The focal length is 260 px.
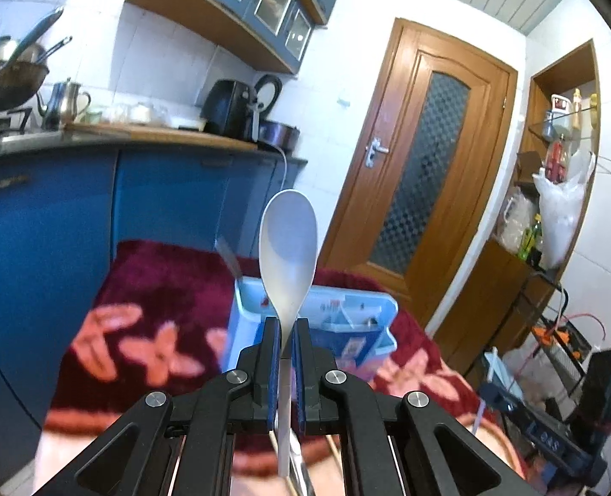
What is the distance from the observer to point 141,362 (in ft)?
0.762

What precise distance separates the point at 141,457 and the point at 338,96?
5.509 ft

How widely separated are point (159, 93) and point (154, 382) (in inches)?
46.07

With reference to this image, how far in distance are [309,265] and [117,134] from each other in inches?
20.70

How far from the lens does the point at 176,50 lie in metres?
0.829

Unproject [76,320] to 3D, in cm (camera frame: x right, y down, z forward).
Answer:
(-52.0, 16.2, 41.1)

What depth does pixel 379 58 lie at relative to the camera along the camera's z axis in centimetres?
124.7

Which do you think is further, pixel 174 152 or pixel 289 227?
pixel 174 152

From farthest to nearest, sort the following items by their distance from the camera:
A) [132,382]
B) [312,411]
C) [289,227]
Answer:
[132,382] > [289,227] > [312,411]

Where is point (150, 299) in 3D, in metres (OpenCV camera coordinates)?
(-0.216, 0.072, 0.317)

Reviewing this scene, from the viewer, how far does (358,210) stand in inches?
59.97

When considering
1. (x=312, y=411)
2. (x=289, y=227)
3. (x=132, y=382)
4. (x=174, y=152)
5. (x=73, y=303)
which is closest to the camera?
(x=312, y=411)

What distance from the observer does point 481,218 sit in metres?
1.333

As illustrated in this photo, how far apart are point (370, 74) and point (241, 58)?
2.503ft

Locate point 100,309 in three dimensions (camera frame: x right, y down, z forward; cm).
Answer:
(-26.1, 7.8, 25.5)

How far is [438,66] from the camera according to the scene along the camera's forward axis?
1.146 metres

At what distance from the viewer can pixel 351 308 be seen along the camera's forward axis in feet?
0.996

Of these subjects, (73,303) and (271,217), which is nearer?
(271,217)

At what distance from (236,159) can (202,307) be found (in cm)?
66.3

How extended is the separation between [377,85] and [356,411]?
1.640 metres

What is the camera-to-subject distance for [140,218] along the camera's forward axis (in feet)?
1.801

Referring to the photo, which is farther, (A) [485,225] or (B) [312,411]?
(A) [485,225]

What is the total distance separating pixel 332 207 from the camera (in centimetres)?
159.1
